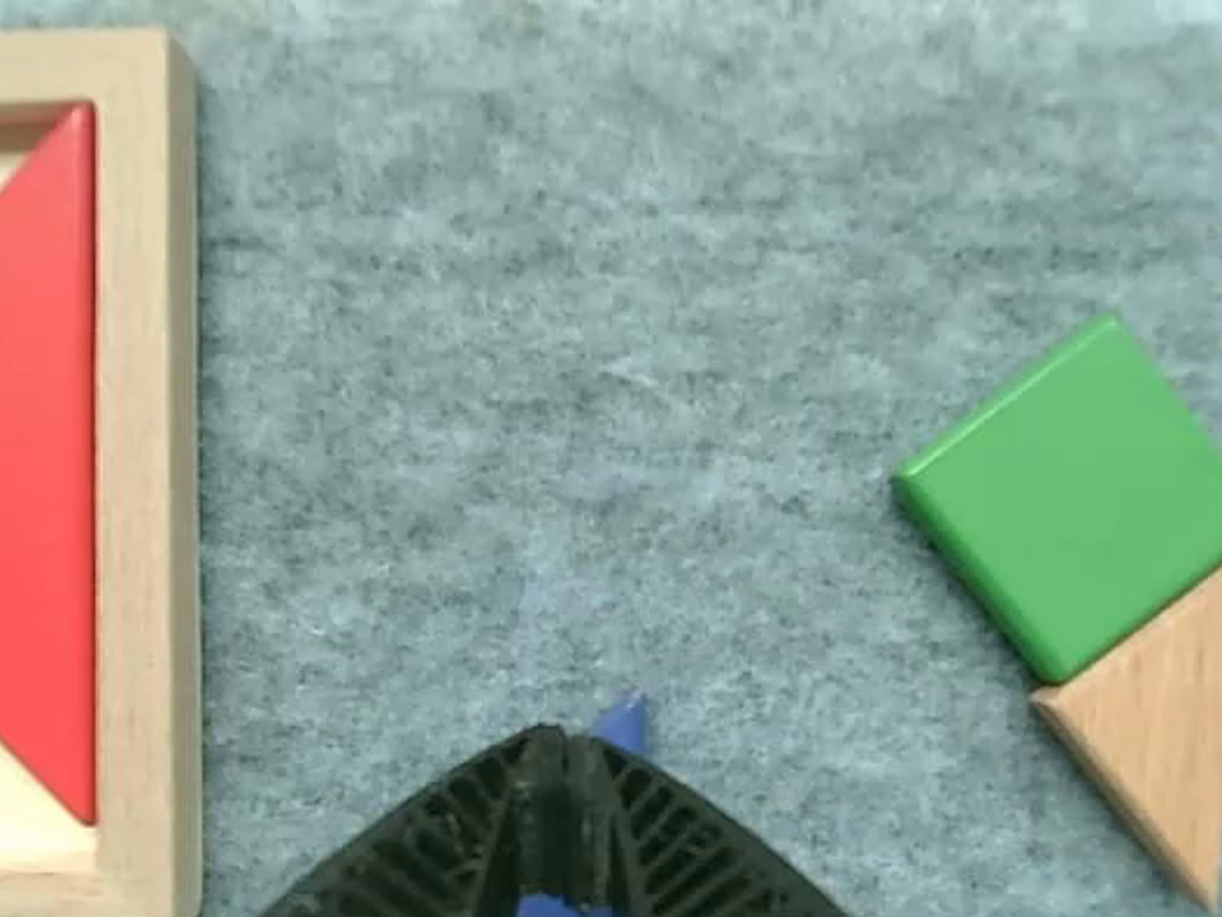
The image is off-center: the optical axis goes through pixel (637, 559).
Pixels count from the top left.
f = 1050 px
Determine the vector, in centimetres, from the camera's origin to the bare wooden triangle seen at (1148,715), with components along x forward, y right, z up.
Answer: [13.5, 6.5, -2.0]
